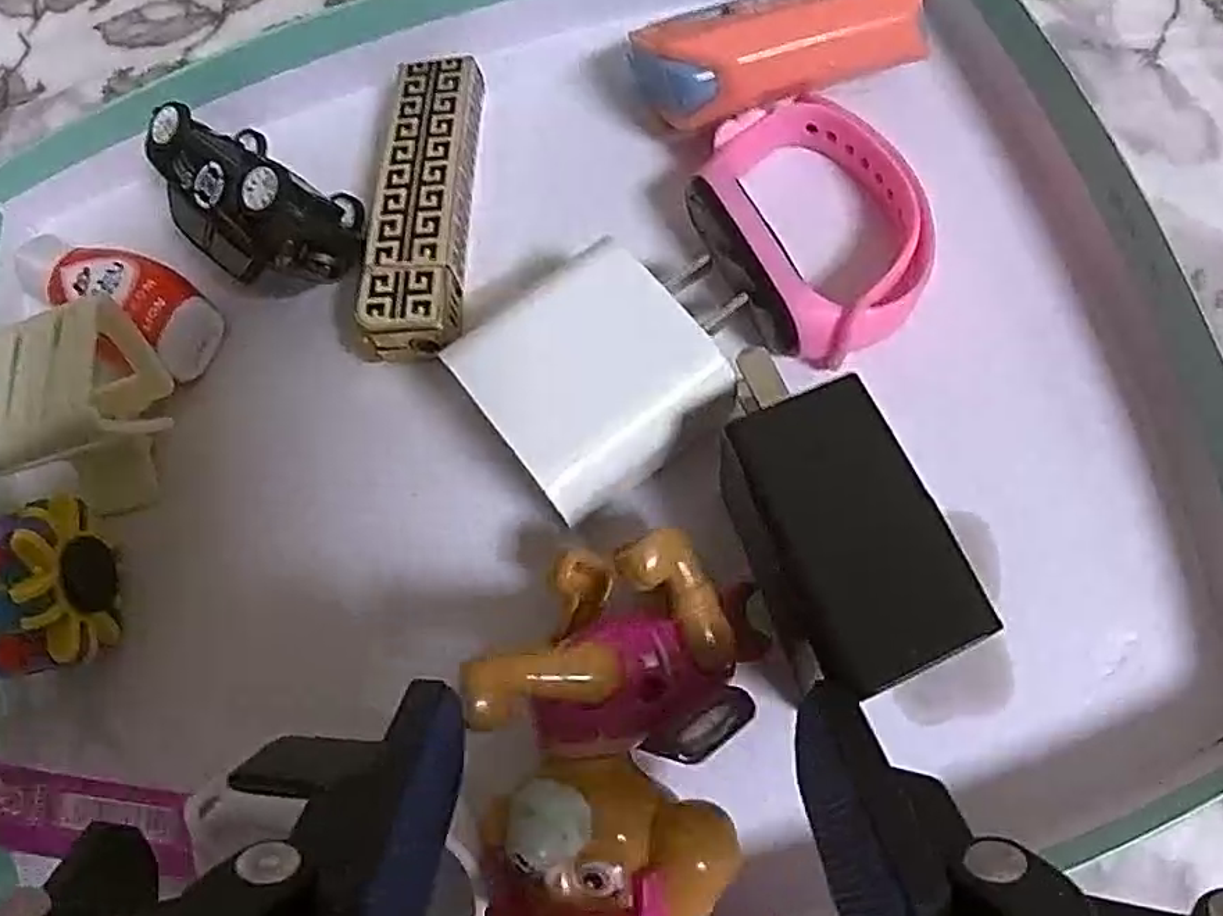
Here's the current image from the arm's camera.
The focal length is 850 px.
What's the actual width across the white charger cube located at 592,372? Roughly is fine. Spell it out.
four centimetres
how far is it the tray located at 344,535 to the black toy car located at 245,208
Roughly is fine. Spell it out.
eight centimetres
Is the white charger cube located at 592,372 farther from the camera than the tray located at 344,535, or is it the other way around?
the tray
